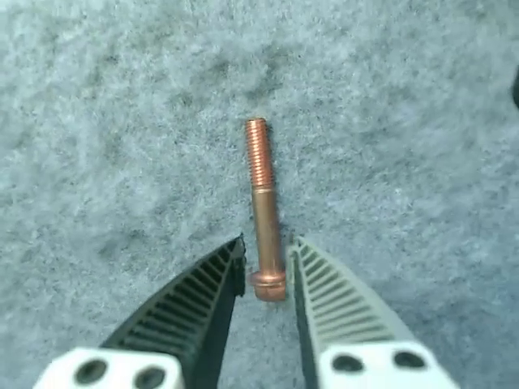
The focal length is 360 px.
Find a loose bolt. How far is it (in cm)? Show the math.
Position in the image: (261, 203)
Opposite edges: (262, 118), (268, 301)
Size in pixels = sqrt((268 - 262)**2 + (301 - 118)**2) = 183 px
Actual size ~ 7.4 cm
Distance from the camera = focal length * actual size / size in pixels = 360 * 7.4 / 183 = 14.6 cm
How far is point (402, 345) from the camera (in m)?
0.076
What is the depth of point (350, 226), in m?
0.158
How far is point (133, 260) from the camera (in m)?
0.160
